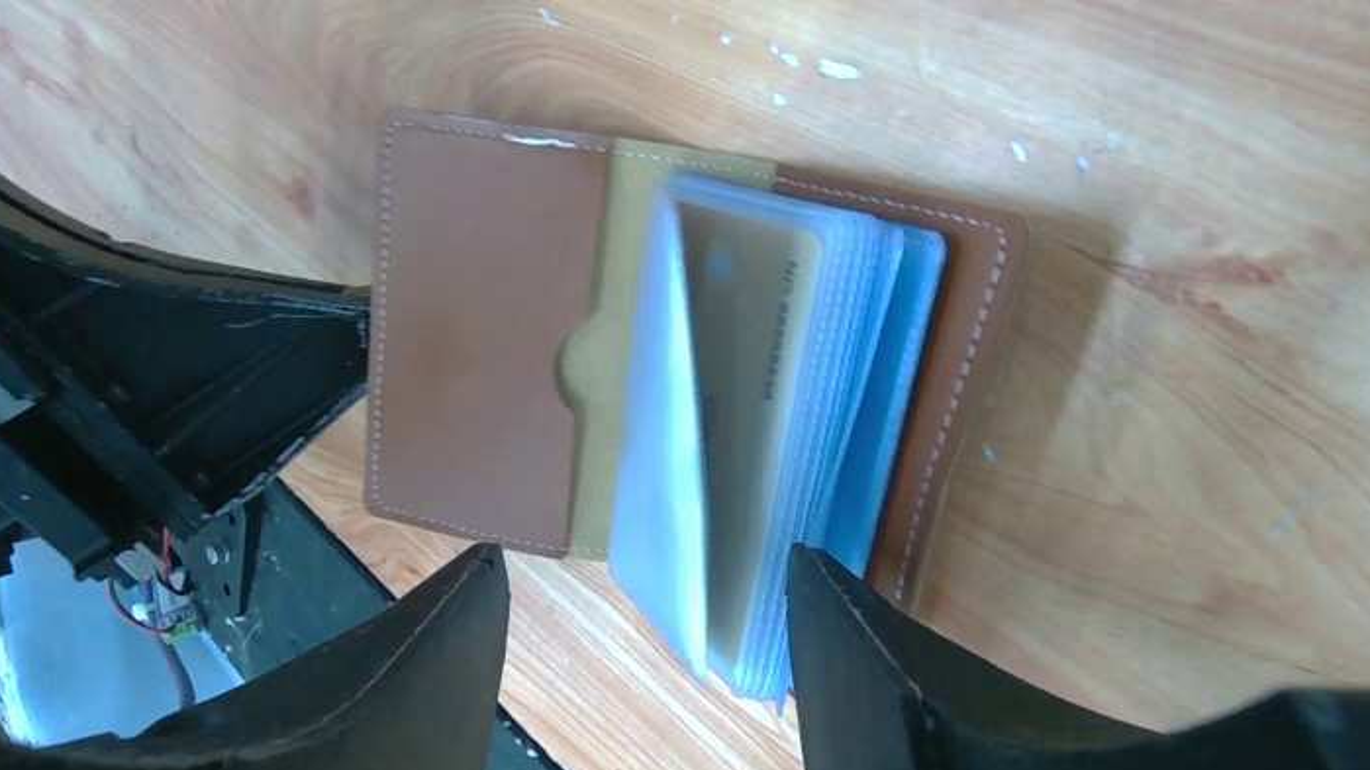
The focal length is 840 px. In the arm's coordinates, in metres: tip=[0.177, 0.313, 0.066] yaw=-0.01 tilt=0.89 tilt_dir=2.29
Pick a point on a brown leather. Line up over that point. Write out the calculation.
Brown leather: at (494, 204)
Where the gripper would land: (691, 532)
Error right in the picture ≈ -0.062 m
Error up in the picture ≈ 0.064 m
Picture right, in the arm's axes = (cos(yaw), sin(yaw)) = (cos(-0.01), sin(-0.01)) = (1.000, -0.010)
Picture up, in the arm's axes = (-sin(yaw), cos(yaw)) = (0.010, 1.000)
Move = error right · picture right + error up · picture up = -0.062 · (1.000, -0.010) + 0.064 · (0.010, 1.000) = (-0.061, 0.065) m
New position = tip + move = (0.177, 0.313) + (-0.061, 0.065) = (0.116, 0.378) m
Length of the move = √((-0.061)² + 0.065²) = 0.089 m
Lined up before the move (within 0.02 m)? 0.089 ≥ 0.02, so no
